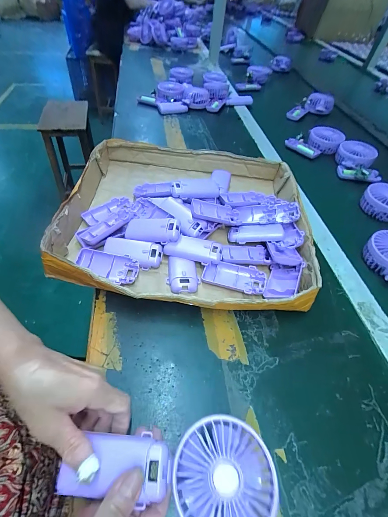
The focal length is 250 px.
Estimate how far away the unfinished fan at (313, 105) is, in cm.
85.7
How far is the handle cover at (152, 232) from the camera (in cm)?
42.4
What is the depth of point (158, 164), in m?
0.430
